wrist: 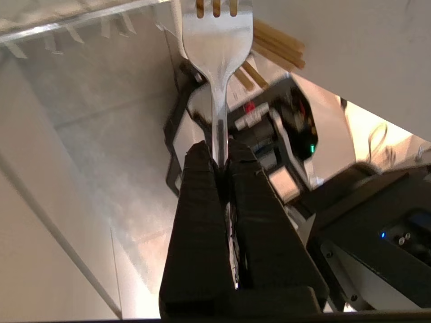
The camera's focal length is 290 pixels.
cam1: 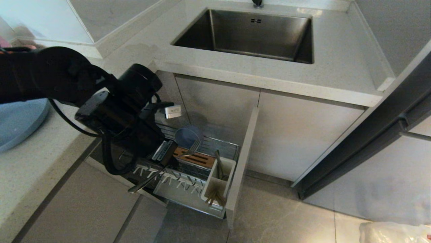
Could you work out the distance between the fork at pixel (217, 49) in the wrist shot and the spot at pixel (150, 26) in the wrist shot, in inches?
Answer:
31.8 in
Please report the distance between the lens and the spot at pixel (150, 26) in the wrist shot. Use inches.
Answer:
32.4 in
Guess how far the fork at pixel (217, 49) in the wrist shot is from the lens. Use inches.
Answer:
4.6 in
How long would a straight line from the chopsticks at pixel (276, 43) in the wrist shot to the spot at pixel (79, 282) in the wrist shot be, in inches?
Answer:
22.0 in
